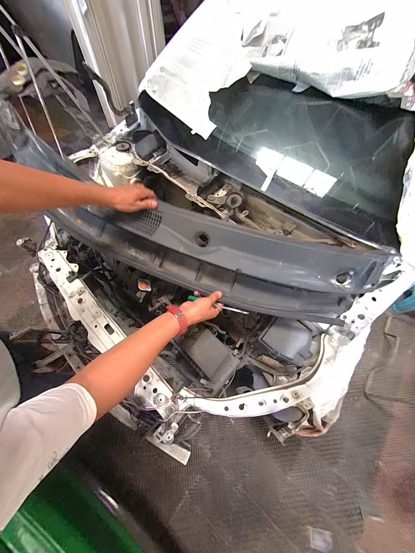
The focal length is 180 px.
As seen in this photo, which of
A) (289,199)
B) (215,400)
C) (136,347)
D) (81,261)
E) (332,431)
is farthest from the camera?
(332,431)

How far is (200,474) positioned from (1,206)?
4.784 feet

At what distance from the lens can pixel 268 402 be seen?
1.637 feet

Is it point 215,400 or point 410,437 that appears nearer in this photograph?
point 215,400

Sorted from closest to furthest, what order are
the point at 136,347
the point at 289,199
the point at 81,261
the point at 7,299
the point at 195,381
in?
the point at 136,347, the point at 289,199, the point at 195,381, the point at 81,261, the point at 7,299

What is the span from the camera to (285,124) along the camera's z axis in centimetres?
75.2

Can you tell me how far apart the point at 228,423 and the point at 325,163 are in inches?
71.87

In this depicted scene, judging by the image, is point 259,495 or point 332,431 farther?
point 332,431

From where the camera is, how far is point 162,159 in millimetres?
907

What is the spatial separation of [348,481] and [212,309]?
55.21 inches

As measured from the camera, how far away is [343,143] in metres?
0.704

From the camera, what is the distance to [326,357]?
1.693 ft

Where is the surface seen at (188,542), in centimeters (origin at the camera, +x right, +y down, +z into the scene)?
(-9.6, 132.2, 89.4)

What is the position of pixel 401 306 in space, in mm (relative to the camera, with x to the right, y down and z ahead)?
(1549, 240, 1438)

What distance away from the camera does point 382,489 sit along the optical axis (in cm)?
100.1

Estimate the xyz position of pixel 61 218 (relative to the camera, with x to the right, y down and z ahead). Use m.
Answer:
(-0.495, -0.197, 0.610)

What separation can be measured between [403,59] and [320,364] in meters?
0.883

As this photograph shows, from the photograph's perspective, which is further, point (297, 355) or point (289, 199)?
point (289, 199)

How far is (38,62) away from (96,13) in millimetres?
914

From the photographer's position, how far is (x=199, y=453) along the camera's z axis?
3.447 feet

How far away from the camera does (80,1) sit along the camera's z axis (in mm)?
1513

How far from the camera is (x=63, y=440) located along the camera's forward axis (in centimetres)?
23.9

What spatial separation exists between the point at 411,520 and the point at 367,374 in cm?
69.0
